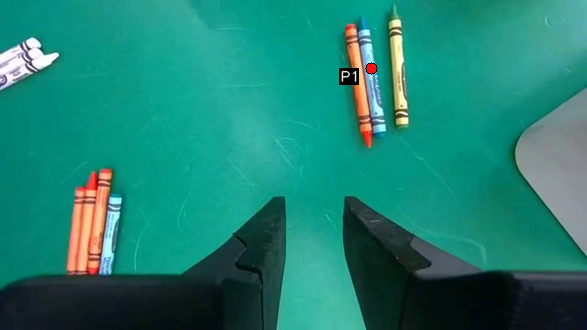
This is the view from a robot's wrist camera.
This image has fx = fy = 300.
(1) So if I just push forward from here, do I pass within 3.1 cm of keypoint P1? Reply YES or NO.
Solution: NO.
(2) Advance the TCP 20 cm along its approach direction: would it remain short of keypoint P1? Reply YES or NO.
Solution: NO.
